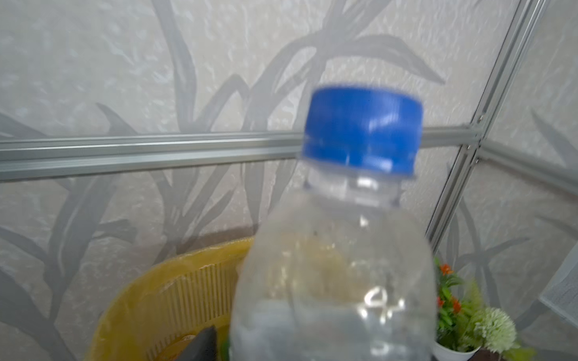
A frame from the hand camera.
[INFO] point <229, 217> distance to camera: 43.8 centimetres
[INFO] point <278, 120> range from camera: 39.9 centimetres
[INFO] camera range to point <508, 88>: 53.7 centimetres
[INFO] distance point <301, 87> to point <174, 279>: 28.4 centimetres
[INFO] est. distance point <278, 120> to point <487, 92>: 47.9 centimetres
